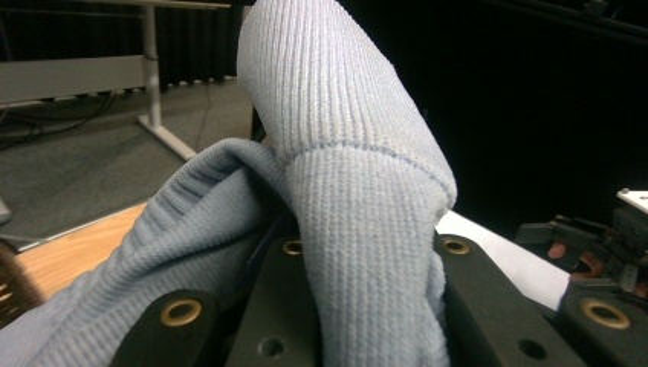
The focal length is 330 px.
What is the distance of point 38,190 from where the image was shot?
126.3cm

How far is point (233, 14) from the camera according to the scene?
2.27 m

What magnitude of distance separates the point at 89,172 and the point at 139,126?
46.0 centimetres

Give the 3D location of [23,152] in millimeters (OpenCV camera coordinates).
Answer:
(-1292, -138, 1416)

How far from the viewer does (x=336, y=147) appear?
6.1 centimetres

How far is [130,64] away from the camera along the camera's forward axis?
153.2 centimetres

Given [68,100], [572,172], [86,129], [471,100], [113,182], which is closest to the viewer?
[572,172]

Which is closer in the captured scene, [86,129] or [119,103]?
[86,129]

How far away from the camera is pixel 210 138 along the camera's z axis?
185.0 centimetres

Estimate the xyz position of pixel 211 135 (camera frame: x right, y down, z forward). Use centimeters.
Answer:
(-63.6, -27.6, 187.6)

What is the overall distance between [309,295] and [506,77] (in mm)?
748

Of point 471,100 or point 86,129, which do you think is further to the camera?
point 86,129

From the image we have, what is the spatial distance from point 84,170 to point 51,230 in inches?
14.17

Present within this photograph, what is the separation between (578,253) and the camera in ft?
1.27

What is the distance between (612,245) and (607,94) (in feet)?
1.16

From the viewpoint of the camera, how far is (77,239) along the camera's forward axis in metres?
0.42

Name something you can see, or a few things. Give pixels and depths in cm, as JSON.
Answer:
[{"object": "ribbed fabric", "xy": [359, 190], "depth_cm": 5.8}]

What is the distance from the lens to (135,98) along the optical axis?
201.1 centimetres
